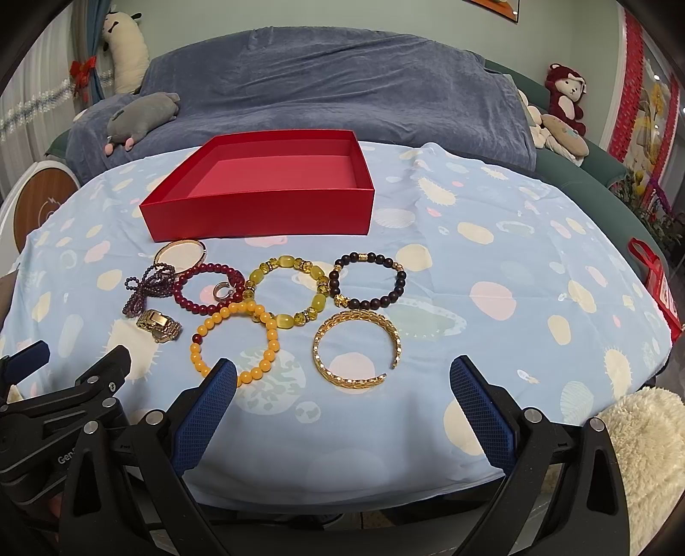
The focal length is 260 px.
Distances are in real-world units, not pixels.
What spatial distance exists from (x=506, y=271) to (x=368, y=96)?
1.161 meters

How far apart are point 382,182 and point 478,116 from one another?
1.122 metres

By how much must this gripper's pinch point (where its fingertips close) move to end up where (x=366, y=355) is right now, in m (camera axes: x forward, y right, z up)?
(0.039, 0.014, -0.007)

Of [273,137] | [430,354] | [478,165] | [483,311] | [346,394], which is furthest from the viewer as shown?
[478,165]

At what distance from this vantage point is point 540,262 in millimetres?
252

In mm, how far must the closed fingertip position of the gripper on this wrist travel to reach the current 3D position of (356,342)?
46

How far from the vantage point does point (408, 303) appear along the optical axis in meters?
0.201

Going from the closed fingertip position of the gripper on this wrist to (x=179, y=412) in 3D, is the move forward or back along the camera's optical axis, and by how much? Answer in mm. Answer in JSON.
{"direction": "back", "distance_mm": 62}

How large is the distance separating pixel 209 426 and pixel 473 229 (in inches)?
12.30

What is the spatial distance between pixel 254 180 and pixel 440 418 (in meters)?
0.354

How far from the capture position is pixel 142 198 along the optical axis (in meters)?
0.313

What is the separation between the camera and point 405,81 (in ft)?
3.261

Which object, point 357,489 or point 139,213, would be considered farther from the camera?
point 139,213

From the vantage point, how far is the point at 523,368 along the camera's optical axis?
6.35 inches

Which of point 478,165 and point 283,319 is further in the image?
point 478,165

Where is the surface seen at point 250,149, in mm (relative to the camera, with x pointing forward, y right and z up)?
(384, -157, 233)

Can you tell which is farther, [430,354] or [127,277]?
[127,277]

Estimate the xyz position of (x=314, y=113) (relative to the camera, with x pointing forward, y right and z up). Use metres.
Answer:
(0.847, -0.112, 0.664)

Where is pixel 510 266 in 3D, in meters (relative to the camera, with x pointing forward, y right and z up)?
(0.241, 0.176, 0.023)

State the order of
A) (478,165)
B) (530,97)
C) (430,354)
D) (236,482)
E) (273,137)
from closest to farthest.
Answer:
(236,482) → (430,354) → (273,137) → (478,165) → (530,97)

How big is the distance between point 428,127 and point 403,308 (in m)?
0.974

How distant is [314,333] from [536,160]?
139.0 centimetres

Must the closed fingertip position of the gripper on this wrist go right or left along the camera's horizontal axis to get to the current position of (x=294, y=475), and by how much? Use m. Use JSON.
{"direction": "left", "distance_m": 0.027}

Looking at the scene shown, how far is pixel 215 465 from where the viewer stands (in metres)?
0.110

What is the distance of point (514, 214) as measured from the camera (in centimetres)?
32.6

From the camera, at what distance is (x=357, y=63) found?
38.20 inches

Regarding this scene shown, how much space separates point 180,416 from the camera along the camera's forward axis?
6.5cm
